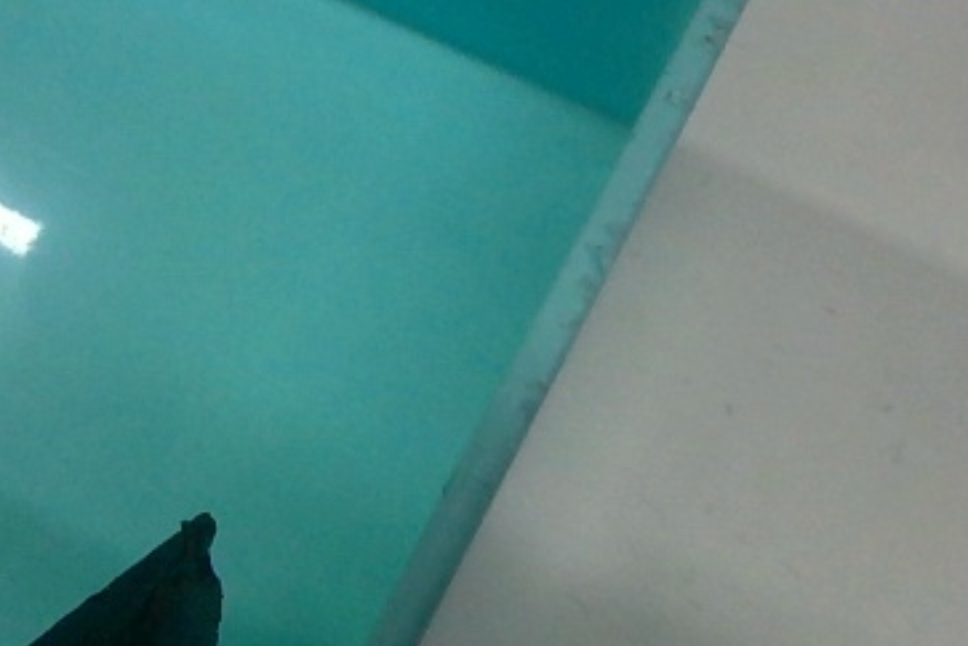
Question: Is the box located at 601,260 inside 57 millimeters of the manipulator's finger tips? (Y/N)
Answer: Y

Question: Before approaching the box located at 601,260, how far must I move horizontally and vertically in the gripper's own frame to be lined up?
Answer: left by 6 millimeters / up by 29 millimeters

